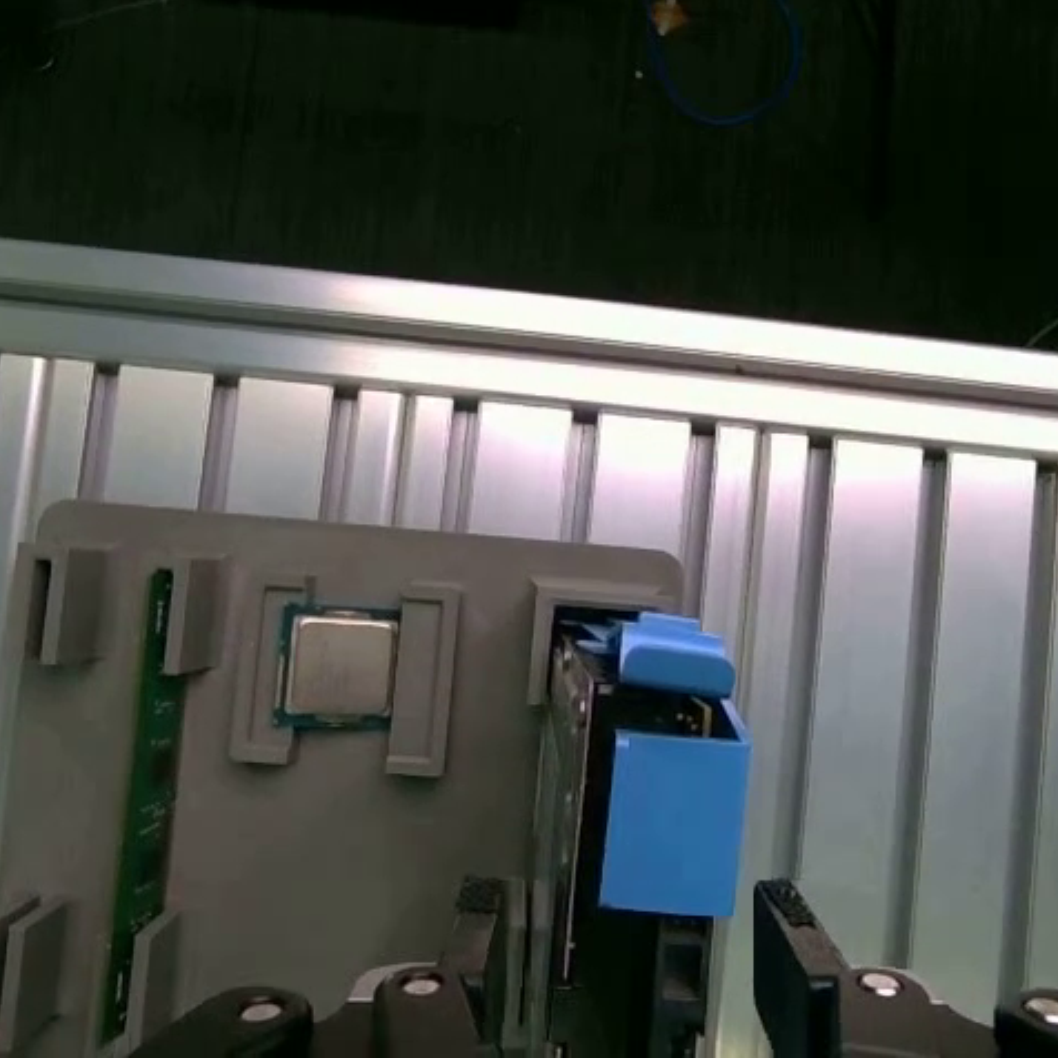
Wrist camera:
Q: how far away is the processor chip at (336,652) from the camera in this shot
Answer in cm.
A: 26.5
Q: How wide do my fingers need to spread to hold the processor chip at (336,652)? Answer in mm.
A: 32
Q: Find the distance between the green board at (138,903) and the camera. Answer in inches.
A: 9.9
